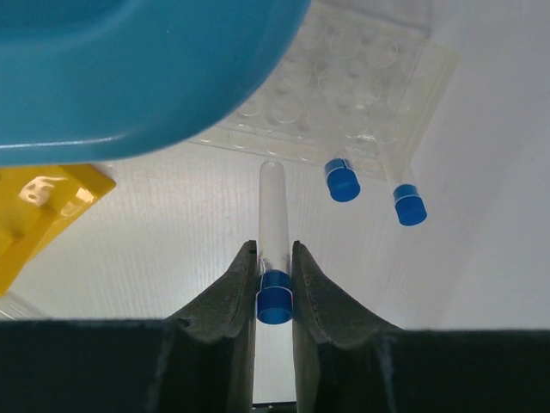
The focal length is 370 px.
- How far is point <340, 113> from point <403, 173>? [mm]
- 66 millimetres
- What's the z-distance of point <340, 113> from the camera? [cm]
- 22.4 centimetres
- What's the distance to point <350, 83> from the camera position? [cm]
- 21.5 centimetres
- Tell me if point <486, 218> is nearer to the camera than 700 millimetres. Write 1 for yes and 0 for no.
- 1
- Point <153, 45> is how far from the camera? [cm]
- 5.8 centimetres
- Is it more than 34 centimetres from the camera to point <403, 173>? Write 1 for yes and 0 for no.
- 0
